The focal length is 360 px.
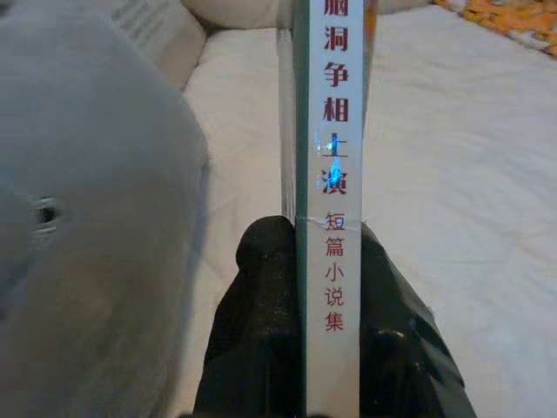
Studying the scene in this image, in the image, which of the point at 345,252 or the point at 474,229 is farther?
the point at 474,229

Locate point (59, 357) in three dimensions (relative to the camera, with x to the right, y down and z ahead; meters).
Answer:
(-0.108, 0.071, 0.173)

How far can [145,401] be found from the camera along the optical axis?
22.7 centimetres

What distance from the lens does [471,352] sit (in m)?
0.281

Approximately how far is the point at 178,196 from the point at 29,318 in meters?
0.154

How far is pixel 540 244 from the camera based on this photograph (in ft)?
1.157

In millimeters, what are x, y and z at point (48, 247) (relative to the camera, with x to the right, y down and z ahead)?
(-120, 19, 182)

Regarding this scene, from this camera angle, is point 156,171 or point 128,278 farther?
point 156,171

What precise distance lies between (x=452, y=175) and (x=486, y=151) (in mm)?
77

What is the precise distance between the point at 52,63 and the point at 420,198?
1.228 ft

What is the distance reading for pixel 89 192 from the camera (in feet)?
0.702

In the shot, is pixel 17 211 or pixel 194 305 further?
pixel 194 305

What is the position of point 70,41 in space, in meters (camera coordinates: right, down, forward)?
(-0.165, -0.133, 0.276)

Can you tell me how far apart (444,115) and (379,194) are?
229 millimetres

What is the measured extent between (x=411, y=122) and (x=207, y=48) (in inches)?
22.70

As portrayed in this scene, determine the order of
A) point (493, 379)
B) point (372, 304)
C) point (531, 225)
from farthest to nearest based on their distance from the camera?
point (531, 225) → point (493, 379) → point (372, 304)

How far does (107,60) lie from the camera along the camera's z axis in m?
0.292

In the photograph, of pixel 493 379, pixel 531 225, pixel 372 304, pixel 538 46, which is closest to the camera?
pixel 372 304

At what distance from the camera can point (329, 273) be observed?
6.1cm

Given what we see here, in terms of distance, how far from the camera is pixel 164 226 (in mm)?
270

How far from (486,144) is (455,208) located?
0.502ft

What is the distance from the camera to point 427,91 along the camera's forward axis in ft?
2.042

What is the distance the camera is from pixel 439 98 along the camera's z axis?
1.957 feet
